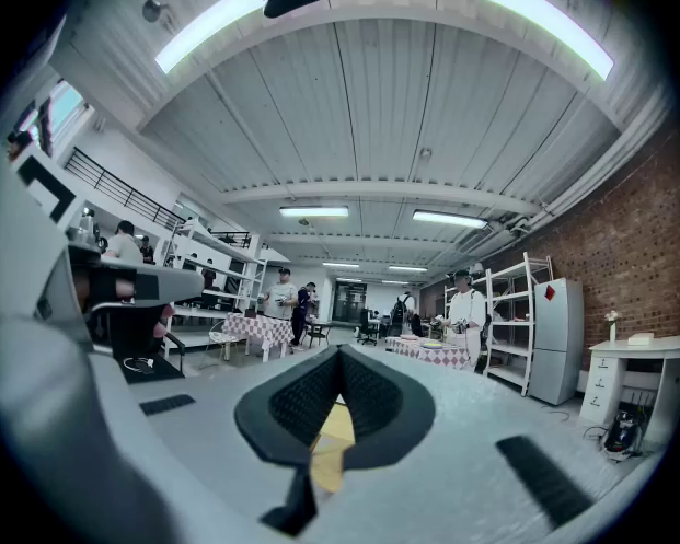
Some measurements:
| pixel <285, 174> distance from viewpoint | 2.2 metres |
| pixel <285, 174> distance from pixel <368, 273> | 4.2 metres |
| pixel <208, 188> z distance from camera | 2.5 metres |
